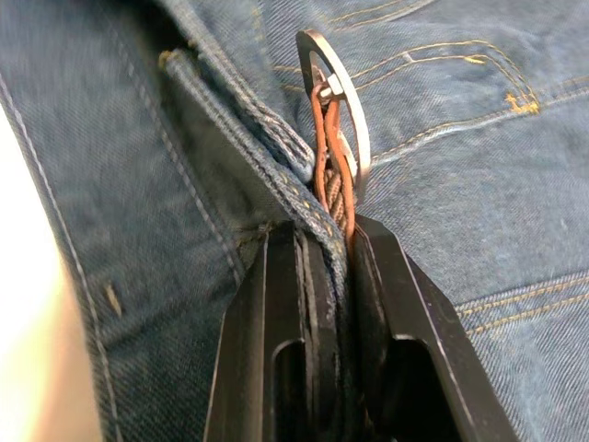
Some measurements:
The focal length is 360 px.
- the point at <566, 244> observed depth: 0.121 m
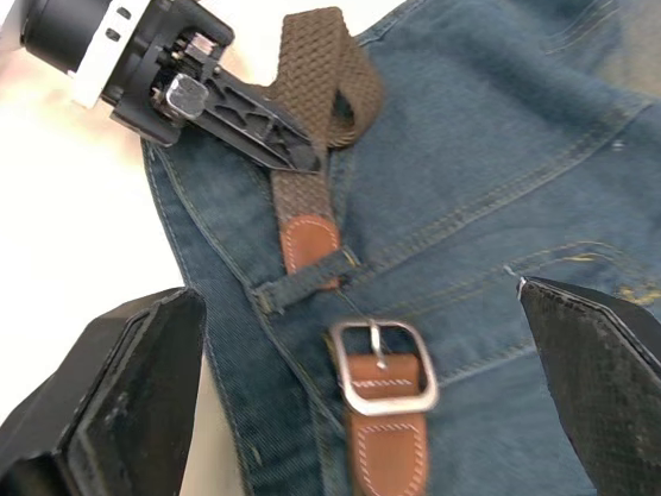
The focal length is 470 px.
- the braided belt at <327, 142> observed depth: 0.242 m
